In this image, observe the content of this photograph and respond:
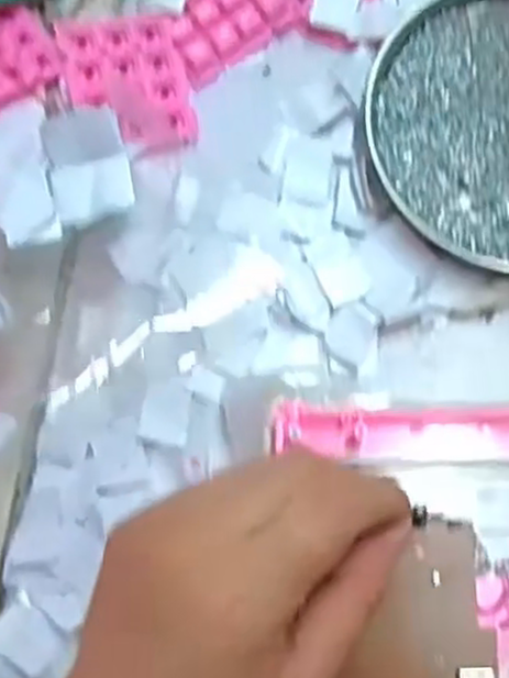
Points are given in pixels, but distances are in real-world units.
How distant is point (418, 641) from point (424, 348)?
0.124m

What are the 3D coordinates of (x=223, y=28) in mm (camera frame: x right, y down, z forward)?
(-13, -140, 400)

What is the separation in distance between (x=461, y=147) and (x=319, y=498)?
0.656ft

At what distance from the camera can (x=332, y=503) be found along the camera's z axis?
0.250 metres

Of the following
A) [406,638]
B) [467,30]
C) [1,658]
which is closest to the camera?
[406,638]

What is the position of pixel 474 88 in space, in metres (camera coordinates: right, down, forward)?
(0.098, -0.112, 0.385)

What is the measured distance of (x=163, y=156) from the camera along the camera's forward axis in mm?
393

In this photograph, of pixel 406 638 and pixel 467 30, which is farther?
pixel 467 30

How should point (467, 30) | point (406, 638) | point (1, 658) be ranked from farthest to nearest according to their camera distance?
point (467, 30) > point (1, 658) > point (406, 638)

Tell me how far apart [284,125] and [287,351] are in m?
0.104

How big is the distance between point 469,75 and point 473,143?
0.031m

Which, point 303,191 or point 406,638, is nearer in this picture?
point 406,638

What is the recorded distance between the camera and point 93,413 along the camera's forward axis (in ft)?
1.212

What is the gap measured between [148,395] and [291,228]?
0.311 ft

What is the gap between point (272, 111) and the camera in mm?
397

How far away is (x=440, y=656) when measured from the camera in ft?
0.990

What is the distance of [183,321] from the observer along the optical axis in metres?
0.374

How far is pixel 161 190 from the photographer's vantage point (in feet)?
1.278

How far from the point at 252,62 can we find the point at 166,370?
0.148 meters

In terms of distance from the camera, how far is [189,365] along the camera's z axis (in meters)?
0.371

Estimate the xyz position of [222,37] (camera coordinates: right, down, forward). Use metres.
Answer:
(-0.014, -0.135, 0.400)

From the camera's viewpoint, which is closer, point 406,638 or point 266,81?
point 406,638

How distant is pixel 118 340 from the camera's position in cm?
37.3
